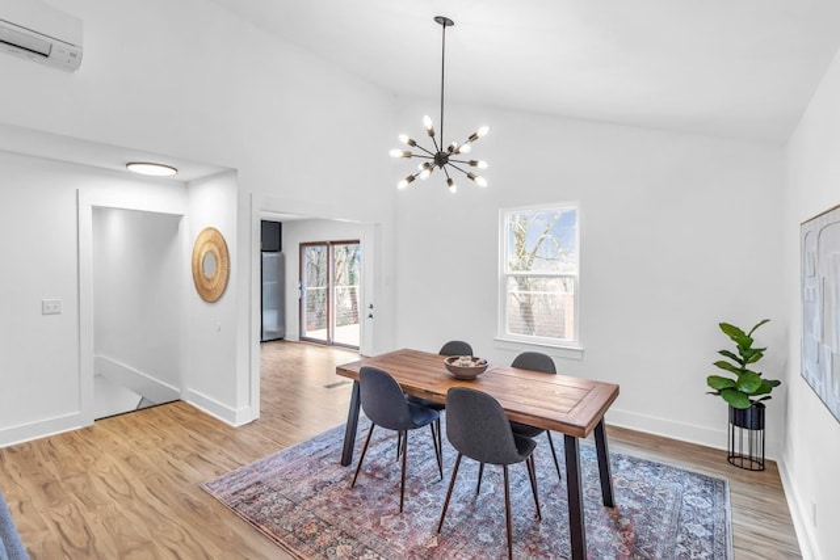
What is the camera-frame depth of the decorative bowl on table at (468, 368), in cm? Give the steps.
Edge pixels: (444, 365), (488, 365)
Physical size across the line of sight ≈ 29.7 cm
Size in the image = 488 − 444 = 44 px
Focal length ≈ 410 px
Distance = focal length × physical size ÷ size in the image = 410 × 29.7 ÷ 44 = 276.8 cm
